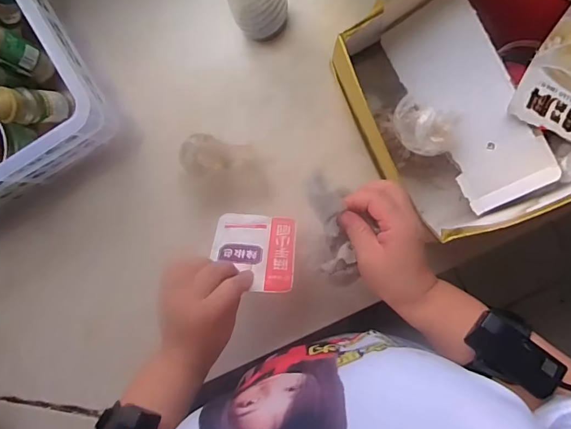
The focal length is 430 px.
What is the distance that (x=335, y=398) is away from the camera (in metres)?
0.303

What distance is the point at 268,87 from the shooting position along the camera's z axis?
0.544 m

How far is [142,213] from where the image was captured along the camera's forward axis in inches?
21.77

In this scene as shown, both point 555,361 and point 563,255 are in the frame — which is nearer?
point 555,361

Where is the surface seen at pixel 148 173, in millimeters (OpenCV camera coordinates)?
(-175, -53, 546)

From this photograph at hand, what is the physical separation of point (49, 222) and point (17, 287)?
10.0 cm

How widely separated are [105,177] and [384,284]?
379 millimetres

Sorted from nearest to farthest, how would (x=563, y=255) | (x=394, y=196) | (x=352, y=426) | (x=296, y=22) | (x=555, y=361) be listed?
(x=352, y=426) < (x=555, y=361) < (x=394, y=196) < (x=296, y=22) < (x=563, y=255)

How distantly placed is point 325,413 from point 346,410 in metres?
0.014

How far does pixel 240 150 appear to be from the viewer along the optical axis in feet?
1.765

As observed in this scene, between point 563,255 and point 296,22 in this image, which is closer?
point 296,22

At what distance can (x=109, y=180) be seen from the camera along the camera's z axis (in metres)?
0.557

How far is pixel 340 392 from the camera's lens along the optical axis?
1.001ft

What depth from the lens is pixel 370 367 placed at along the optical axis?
0.322m

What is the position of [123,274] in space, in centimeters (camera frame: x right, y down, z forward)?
(-21.4, 8.0, 56.6)

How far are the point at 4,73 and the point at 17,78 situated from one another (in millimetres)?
21

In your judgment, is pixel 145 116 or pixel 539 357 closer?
pixel 539 357

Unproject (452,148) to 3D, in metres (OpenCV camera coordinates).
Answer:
(0.181, -0.071, 0.470)

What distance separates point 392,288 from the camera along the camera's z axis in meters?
0.399

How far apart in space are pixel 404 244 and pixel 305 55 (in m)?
0.288

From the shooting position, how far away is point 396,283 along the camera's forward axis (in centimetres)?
39.7

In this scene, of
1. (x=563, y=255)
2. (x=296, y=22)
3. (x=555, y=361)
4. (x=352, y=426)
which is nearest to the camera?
(x=352, y=426)

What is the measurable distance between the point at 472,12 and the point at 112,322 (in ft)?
1.850
